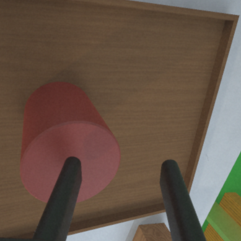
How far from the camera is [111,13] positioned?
16.8 cm

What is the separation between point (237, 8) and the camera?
211mm

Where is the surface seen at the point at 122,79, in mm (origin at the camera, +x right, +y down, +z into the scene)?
(2, -38, 196)

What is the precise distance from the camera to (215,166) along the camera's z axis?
1.006ft

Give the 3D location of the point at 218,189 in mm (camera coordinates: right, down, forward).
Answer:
(147, 103, 334)

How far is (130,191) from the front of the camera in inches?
10.35

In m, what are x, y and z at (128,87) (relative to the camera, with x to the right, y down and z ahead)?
(0.007, -0.031, 0.202)

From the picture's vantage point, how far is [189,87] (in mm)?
228

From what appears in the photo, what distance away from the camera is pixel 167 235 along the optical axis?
298 mm

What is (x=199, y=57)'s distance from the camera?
0.216 m

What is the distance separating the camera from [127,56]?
0.618 ft

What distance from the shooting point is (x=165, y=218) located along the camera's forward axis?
31.6 centimetres
